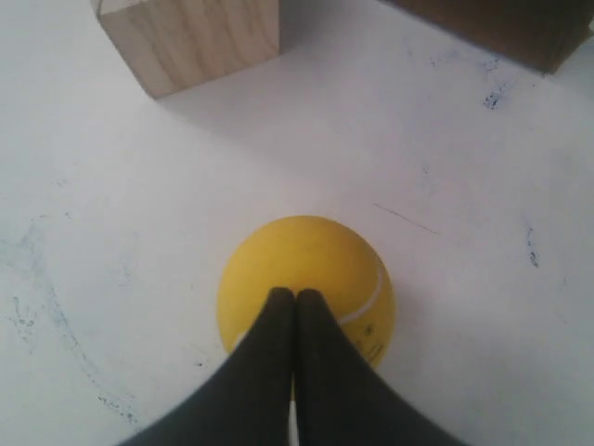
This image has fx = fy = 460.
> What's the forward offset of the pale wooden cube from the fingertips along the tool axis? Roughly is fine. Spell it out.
Three inches.
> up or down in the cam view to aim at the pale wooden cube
Up.
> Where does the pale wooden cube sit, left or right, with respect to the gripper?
Left.
